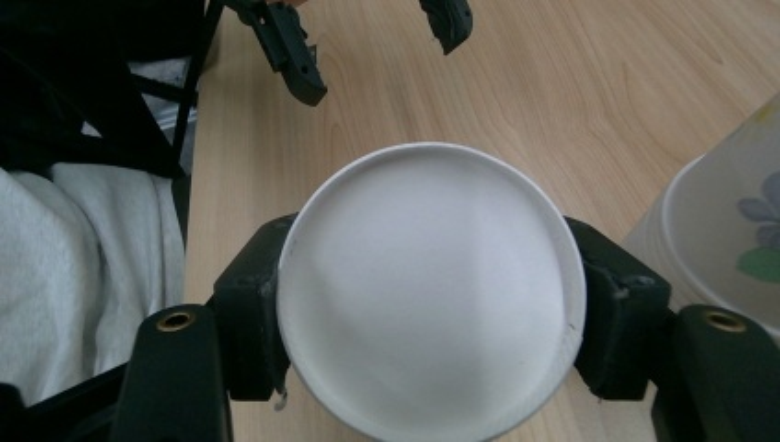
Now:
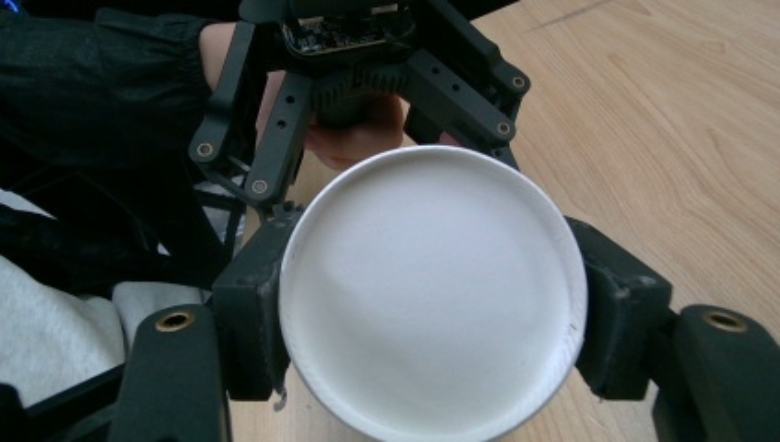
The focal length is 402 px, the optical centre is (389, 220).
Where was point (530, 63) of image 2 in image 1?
out of view
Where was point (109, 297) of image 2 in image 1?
[50, 176]
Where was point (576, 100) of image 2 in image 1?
[522, 20]
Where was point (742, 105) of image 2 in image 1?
[653, 44]
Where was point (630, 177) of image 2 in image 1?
[553, 99]
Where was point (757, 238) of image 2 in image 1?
[633, 158]
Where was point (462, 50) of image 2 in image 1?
moved
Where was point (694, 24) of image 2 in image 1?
out of view
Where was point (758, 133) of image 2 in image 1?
[658, 71]
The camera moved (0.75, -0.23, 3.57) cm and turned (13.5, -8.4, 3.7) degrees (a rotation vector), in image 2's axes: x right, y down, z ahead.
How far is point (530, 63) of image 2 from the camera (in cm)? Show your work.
Match in image 1: out of view, so can't triangulate
Depth by eye ≈ 36.7 cm
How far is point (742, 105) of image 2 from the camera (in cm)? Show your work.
Match in image 1: (653, 44)
Lens distortion: small
With the camera's turn undone = (653, 44) rotated by (-13.5, 8.4, -3.7) degrees = (710, 117)
Shift in x = 710 − 742 = -32 px
Pixels from centre = 710 − 389 = 321 px
Depth = (focal length × move right − pixels from centre × move ahead) ÷ shift = (402 × 0.75 − 321 × 3.57) ÷ (-32) = (301.5 − 1145.97) ÷ (-32) = -844.47 ÷ (-32) = 26.4 cm
